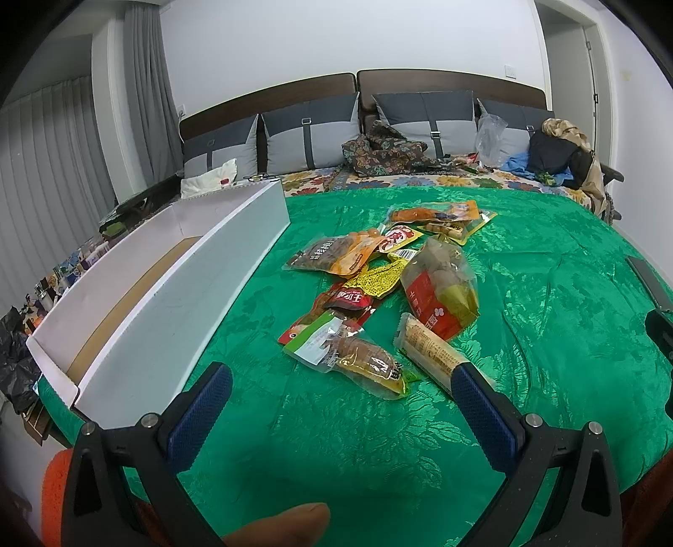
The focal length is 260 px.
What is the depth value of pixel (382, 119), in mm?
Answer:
1187 mm
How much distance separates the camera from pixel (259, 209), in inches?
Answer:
15.8 in
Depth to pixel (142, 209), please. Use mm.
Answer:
1244 mm
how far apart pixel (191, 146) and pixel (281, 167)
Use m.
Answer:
0.707 m
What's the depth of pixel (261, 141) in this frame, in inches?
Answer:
52.8 in
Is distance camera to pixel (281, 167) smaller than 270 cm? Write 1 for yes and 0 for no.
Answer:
1
